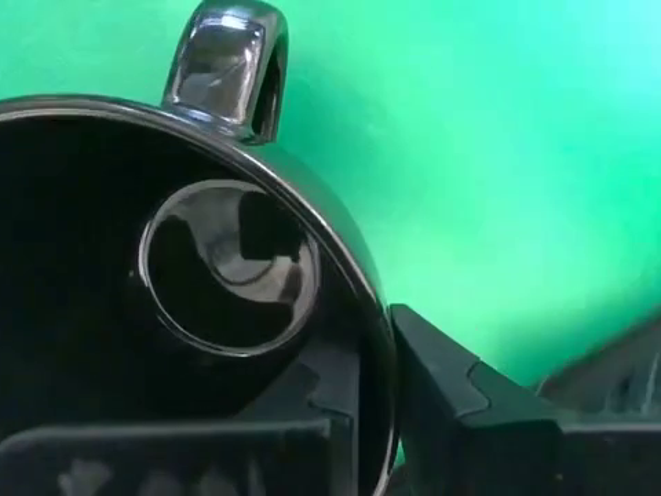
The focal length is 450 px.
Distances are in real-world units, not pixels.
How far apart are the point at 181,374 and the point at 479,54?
0.150 m

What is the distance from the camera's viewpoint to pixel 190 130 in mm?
74

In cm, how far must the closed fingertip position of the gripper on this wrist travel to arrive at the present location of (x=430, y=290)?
7.8

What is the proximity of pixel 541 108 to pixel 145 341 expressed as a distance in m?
0.161

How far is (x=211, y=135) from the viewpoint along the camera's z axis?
0.075 meters

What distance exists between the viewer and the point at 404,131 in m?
0.164

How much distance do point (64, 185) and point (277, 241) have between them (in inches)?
2.49

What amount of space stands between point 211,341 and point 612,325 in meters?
0.164

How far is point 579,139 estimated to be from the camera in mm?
165

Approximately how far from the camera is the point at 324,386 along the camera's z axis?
0.066 metres

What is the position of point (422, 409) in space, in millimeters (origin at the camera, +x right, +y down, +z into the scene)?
(16, 28, 76)

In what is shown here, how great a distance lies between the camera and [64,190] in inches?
4.45

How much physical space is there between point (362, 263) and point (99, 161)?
2.89 inches

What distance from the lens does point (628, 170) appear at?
0.551 feet

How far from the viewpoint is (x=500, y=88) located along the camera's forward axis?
0.525 feet

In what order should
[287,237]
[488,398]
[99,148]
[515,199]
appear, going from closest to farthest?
1. [488,398]
2. [99,148]
3. [287,237]
4. [515,199]

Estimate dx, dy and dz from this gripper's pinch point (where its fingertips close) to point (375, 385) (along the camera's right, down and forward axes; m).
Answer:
(-0.005, 0.007, -0.025)

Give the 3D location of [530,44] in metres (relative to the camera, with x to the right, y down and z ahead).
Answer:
(0.071, -0.072, 0.156)

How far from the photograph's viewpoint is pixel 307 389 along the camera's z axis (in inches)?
2.58

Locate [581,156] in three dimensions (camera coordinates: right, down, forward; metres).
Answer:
(0.095, -0.035, 0.167)

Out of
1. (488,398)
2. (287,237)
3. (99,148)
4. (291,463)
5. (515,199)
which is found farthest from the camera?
(515,199)

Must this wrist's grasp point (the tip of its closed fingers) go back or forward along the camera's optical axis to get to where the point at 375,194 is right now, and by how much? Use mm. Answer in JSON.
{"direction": "forward", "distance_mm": 61}

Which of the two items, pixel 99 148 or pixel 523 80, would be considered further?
pixel 523 80

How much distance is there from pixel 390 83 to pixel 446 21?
1.10 inches

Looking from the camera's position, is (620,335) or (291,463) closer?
(291,463)

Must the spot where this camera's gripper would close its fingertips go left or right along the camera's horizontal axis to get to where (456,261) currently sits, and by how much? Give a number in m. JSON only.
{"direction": "right", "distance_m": 0.037}

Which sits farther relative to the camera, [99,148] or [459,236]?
[459,236]
